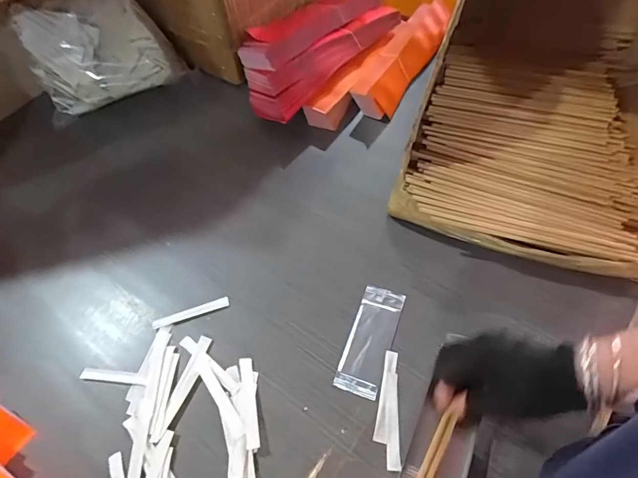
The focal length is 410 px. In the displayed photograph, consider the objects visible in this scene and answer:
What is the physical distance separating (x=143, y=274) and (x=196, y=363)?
150 millimetres

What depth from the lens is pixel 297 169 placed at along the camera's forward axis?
60.4cm

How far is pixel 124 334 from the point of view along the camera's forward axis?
19.13 inches

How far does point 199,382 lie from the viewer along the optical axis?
1.440 feet

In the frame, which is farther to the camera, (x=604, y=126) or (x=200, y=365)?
(x=604, y=126)

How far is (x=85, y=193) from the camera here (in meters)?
0.606

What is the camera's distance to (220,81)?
72.6 centimetres

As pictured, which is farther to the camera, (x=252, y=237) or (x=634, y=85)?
(x=634, y=85)

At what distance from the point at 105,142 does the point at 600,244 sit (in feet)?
2.379

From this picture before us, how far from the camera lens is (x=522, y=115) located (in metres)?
0.578

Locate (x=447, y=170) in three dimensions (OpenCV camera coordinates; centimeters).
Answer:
(16.6, -8.9, 52.8)

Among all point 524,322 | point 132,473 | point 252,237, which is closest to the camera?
point 132,473

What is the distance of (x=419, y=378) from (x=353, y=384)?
71 mm

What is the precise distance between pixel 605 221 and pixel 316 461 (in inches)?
16.28

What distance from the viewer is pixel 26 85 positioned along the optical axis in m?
0.723

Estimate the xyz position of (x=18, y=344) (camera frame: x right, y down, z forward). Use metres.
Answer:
(-0.359, 0.126, 0.488)

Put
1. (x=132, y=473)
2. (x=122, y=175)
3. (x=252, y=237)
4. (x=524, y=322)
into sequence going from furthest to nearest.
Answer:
(x=122, y=175) > (x=252, y=237) > (x=524, y=322) > (x=132, y=473)

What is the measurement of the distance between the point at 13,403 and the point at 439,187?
0.543 meters

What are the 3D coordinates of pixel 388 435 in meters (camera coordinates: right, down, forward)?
(0.069, 0.196, 0.406)

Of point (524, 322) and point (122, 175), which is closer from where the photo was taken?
point (524, 322)

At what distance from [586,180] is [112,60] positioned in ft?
2.368

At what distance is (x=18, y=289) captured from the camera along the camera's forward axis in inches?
20.70

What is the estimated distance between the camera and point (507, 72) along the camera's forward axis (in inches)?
24.30
